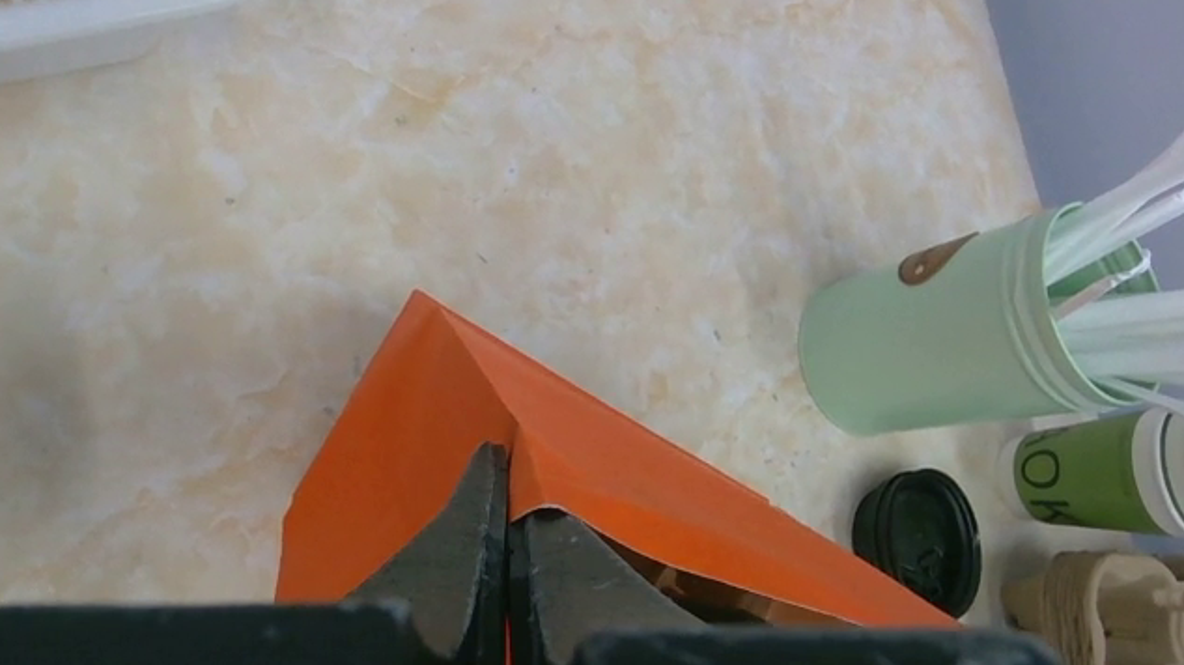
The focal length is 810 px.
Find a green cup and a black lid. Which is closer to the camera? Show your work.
Green cup: pixel (934, 348), depth: about 43.7 cm
Black lid: pixel (917, 538), depth: about 50.7 cm
Comparison: 43.7 < 50.7
Answer: green cup
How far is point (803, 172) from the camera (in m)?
0.550
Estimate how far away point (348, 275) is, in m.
0.396
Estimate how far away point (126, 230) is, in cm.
35.5
